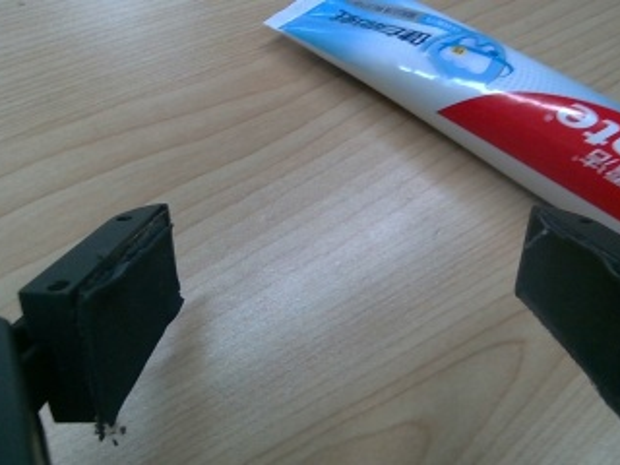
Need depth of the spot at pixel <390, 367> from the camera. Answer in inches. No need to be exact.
5 inches

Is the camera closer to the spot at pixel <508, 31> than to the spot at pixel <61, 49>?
no

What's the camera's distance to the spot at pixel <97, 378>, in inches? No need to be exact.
3 inches

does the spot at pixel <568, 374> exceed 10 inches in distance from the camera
no

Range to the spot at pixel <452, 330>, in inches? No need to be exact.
5 inches

